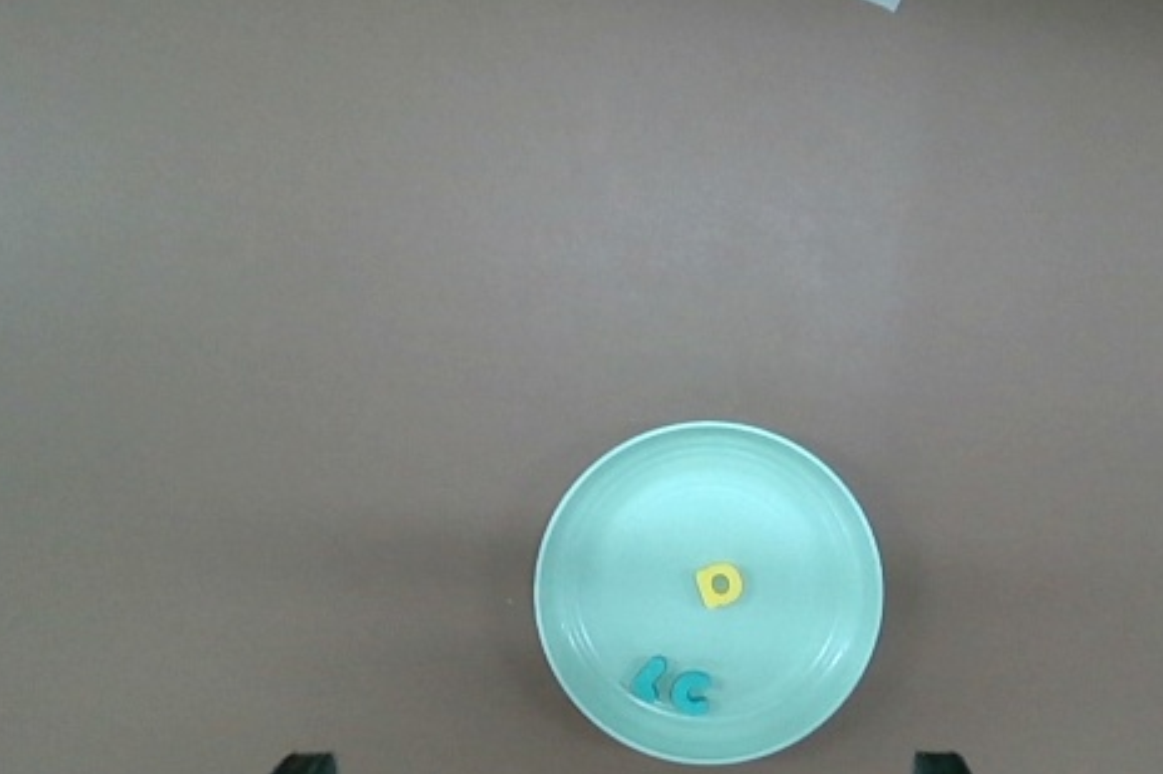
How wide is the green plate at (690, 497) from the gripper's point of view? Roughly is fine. 19 centimetres
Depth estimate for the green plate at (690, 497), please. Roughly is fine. 57 centimetres
